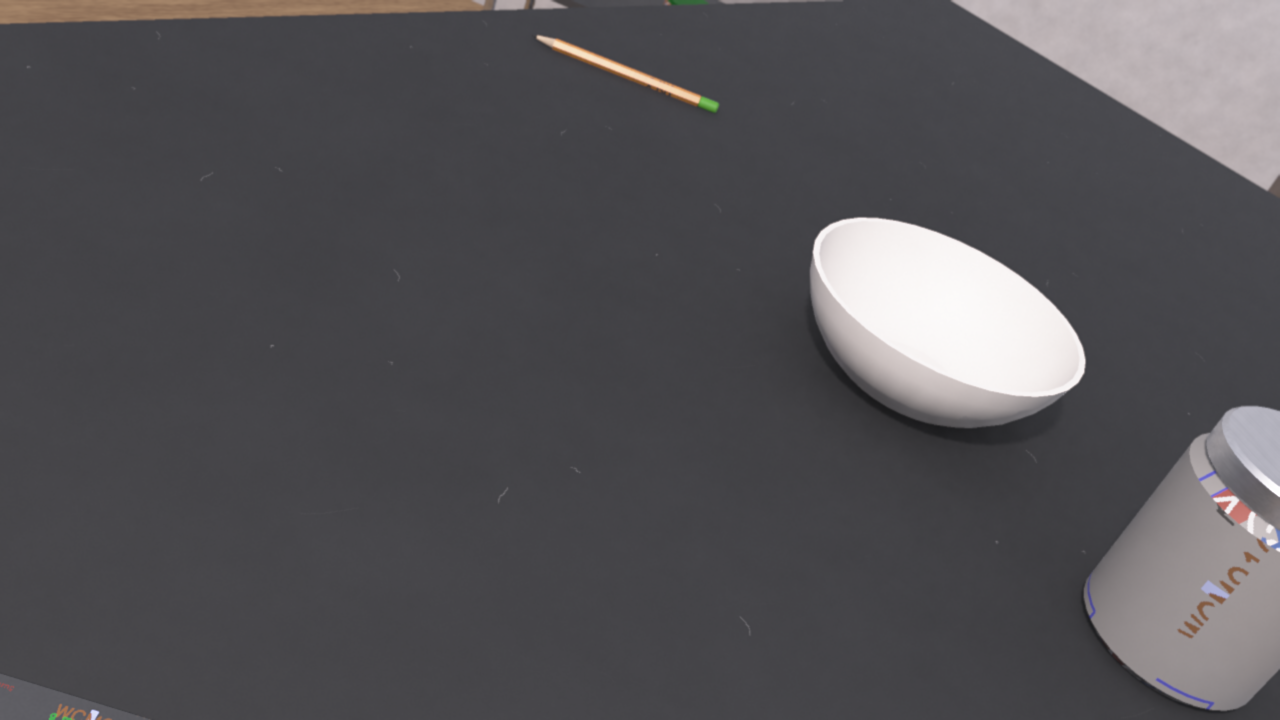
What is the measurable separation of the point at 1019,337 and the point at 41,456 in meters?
0.492

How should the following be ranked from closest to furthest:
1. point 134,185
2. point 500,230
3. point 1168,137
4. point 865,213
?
point 134,185, point 500,230, point 865,213, point 1168,137

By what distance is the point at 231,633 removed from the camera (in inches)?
15.75

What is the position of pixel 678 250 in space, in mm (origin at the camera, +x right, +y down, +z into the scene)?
(22, -62, 699)

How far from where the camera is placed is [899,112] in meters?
1.001

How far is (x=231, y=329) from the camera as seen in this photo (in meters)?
0.519

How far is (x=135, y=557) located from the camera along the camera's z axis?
0.412 meters

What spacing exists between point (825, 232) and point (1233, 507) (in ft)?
0.823

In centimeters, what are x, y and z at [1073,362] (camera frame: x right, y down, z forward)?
(22.5, 0.1, 63.6)

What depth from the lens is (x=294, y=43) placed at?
2.454 ft

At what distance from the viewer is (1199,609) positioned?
1.636 ft

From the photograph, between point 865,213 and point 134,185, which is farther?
point 865,213

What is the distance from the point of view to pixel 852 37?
1.119 meters

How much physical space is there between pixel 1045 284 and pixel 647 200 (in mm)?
287

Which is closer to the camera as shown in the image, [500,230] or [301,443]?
[301,443]

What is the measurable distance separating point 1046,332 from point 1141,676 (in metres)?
0.210

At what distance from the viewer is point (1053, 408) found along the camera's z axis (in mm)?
695
